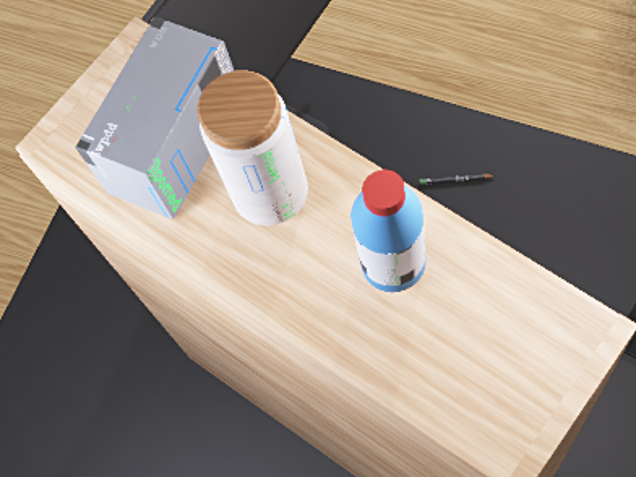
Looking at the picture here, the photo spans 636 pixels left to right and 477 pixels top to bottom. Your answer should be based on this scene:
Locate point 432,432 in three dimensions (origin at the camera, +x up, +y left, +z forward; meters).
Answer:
(-0.149, -0.088, 0.740)

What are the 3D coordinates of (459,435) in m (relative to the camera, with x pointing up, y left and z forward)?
(-0.151, -0.109, 0.736)

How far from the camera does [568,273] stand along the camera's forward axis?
140.8 cm

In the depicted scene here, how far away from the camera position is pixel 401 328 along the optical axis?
2.552 feet

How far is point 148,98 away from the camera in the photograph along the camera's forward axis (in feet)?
2.621

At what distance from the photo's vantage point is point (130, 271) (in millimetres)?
1055

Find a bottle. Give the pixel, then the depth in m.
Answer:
(388,232), 0.701 m

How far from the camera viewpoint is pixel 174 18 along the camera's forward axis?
3.844ft

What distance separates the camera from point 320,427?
1.125 metres

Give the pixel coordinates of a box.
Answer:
(154, 119)

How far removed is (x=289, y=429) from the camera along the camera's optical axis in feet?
4.475

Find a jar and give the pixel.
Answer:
(253,146)

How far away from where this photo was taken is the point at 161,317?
122.4 cm
